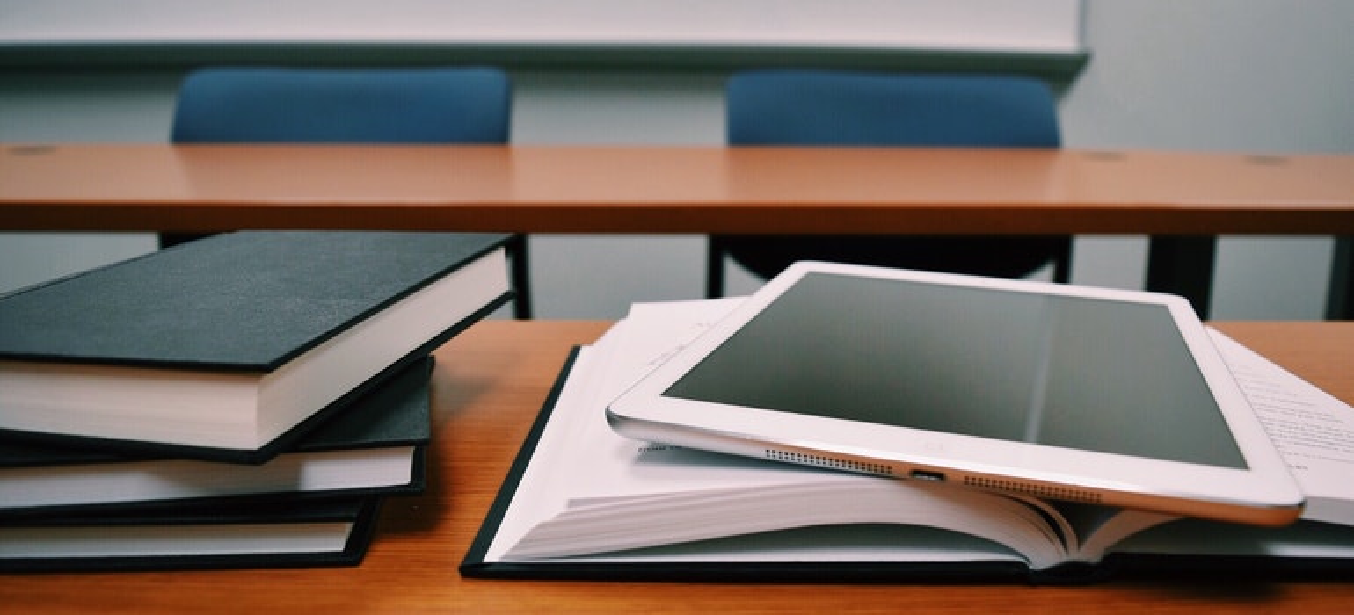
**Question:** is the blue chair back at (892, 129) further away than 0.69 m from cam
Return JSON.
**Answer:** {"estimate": true}

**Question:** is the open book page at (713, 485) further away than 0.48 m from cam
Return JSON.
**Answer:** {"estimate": false}

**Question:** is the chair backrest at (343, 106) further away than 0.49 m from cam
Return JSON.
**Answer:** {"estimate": true}

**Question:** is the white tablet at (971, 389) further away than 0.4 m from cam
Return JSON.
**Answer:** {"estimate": false}

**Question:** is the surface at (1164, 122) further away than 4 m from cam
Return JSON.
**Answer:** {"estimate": false}

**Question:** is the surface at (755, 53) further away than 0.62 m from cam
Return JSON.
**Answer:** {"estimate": true}

